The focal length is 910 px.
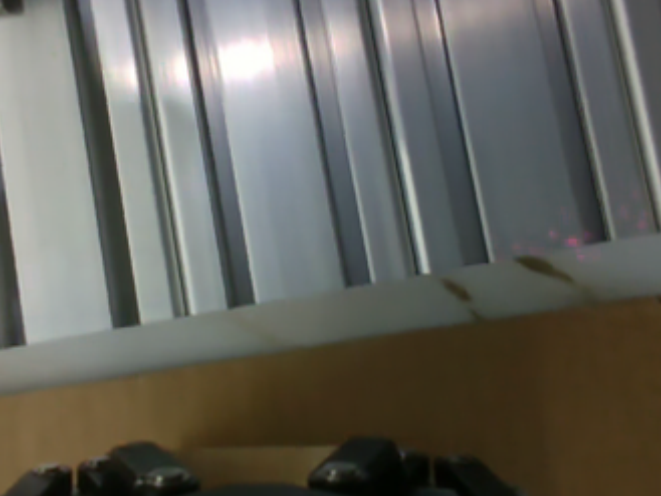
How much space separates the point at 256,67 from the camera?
0.309 m

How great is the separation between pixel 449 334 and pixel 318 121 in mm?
83

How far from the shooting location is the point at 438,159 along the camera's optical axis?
12.10 inches

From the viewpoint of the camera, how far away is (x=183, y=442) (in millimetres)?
293

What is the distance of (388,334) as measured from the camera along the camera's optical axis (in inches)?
11.83

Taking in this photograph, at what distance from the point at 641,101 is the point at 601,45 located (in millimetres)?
23

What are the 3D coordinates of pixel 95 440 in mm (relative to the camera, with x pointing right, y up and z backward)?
(-76, -62, -292)

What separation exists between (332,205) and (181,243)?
5.3cm

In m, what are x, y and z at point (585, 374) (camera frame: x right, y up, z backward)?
(0.080, -0.040, -0.296)

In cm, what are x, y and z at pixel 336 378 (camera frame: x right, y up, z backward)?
(0.2, -4.2, -29.5)

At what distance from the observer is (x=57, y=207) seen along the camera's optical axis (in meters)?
0.305

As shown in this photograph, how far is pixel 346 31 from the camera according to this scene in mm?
310

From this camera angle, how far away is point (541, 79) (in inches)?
12.17

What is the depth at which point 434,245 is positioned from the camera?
0.305 metres

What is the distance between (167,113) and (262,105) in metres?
0.033

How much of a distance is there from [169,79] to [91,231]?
5.9 centimetres

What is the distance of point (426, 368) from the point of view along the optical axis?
0.295 metres

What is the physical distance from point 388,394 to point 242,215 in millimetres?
76
